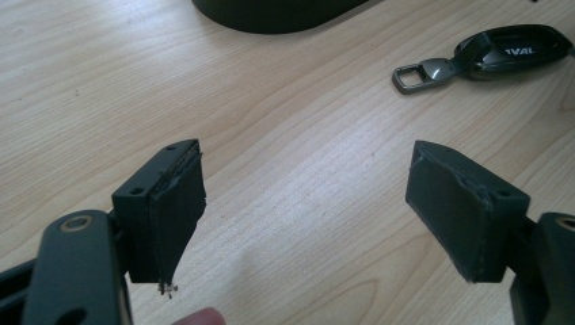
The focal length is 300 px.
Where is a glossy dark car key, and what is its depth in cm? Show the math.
Position in the image: (502, 50)
Edge pixels: (475, 35), (487, 79)
Size in pixels = sqrt((487 - 475)**2 + (79 - 35)**2) = 46 px
Physical size ~ 3.2 cm
Distance = focal length * physical size / size in pixels = 300 * 3.2 / 46 = 20.9 cm
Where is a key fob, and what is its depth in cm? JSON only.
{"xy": [528, 45], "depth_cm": 20.8}
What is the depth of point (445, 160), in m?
0.09
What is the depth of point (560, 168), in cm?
17.8
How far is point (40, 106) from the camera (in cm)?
19.3
